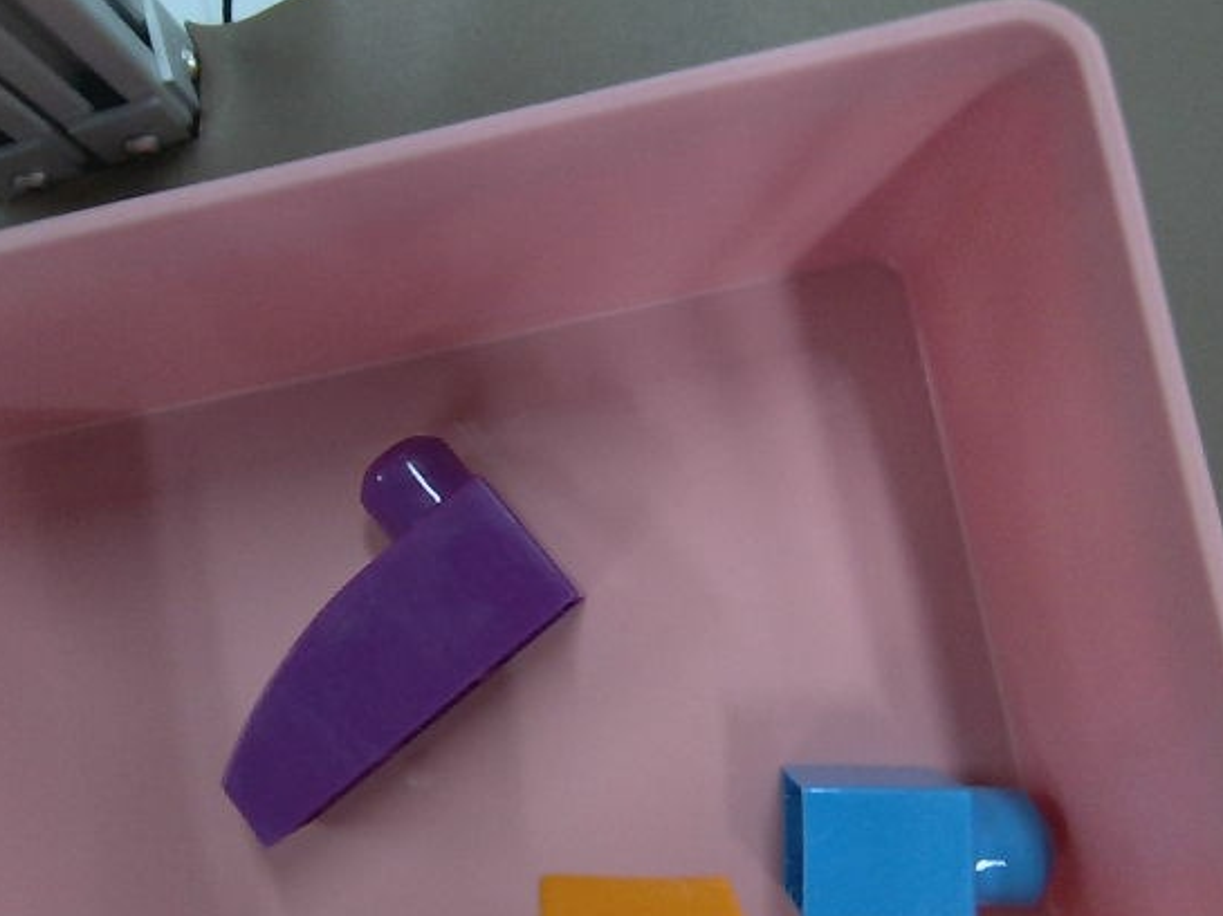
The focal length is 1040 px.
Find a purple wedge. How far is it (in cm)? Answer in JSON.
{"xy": [391, 658], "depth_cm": 24.7}
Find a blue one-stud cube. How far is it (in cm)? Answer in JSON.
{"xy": [878, 852], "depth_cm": 23.4}
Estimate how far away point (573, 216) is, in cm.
22.0
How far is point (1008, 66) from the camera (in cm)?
18.7
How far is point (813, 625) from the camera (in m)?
0.270
